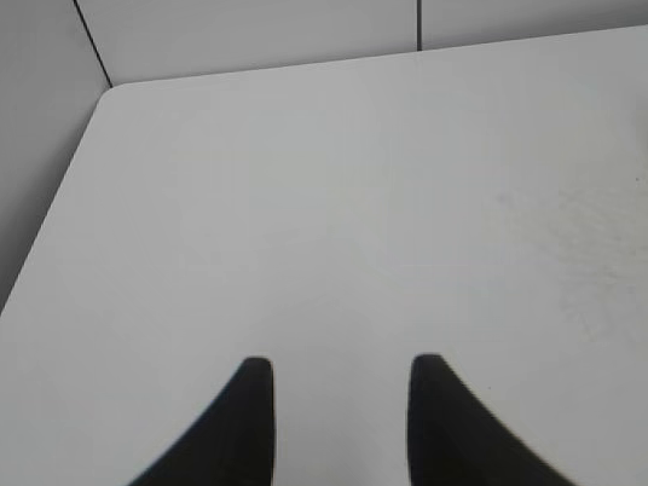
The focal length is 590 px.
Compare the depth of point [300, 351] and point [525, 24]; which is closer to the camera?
point [300, 351]
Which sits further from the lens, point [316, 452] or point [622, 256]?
point [622, 256]
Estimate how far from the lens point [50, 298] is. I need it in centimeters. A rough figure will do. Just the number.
49
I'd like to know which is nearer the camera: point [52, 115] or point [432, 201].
point [432, 201]
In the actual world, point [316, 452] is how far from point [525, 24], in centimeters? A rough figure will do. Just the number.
56
